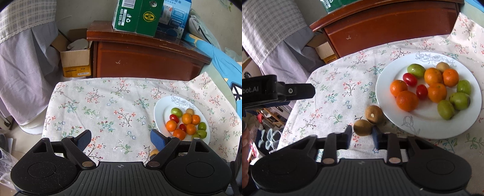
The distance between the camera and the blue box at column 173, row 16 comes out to 37.9 cm.
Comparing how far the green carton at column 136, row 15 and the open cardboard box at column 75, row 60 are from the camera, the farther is the open cardboard box.
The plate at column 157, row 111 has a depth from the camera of 28.9 cm.
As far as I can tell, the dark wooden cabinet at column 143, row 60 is 33.2 cm from the camera.
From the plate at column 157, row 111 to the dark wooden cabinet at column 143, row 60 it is 16.6 cm.
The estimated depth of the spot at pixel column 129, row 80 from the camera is 37.1 cm.
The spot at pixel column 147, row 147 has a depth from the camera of 23.0 cm.
